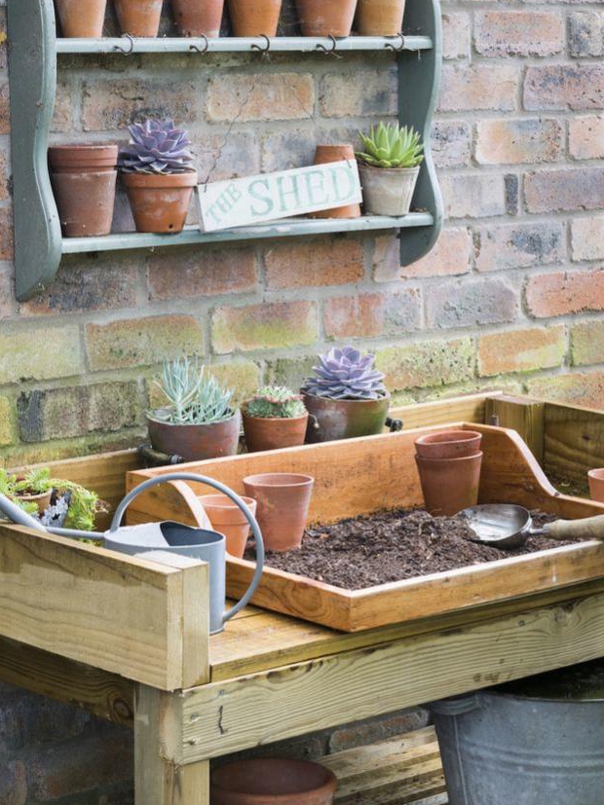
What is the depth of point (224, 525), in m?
2.441
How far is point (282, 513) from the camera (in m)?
2.473
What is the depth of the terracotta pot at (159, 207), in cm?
262.5
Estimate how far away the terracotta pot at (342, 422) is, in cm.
282.6
